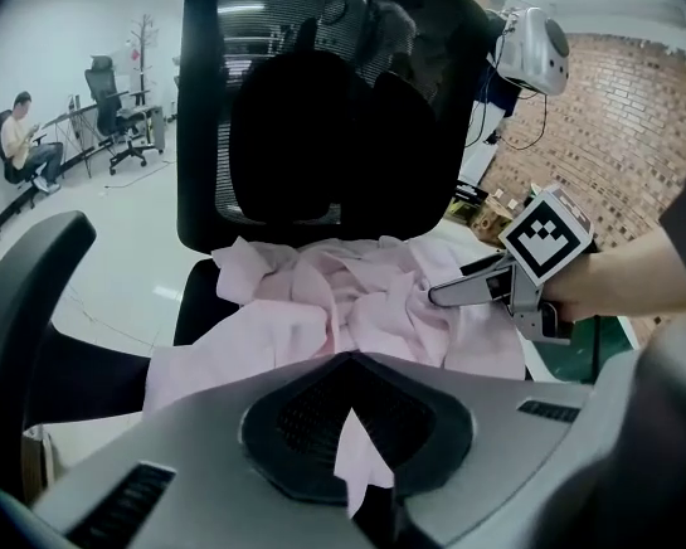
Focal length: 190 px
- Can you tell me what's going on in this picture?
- Crumpled pale pink fabric lies on a black office chair while a hand-held gripper reaches in from the right, in a room with a brick-patterned wall and a person sitting in the background.
- Identify whichever of the spot at <446, 268> and the pink clothing at <329, 302> lies farther from the camera.
- The spot at <446, 268>
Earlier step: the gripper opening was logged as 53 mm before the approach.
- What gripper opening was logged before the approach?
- The gripper opening was logged as 53 mm.
- What's the camera depth reading for the spot at <455, 299>? Roughly is fine. Don't use digits.
- Twenty-one centimetres
- Depth check: which is nearer the camera, the spot at <220, 379> or the spot at <360, 266>?
- The spot at <220, 379>
- Order the spot at <360, 310> and the spot at <371, 281> by distance to the camera: which is closest?
- The spot at <360, 310>
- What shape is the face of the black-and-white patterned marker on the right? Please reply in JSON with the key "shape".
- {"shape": "square"}
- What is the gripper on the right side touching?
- Pale pink fabric
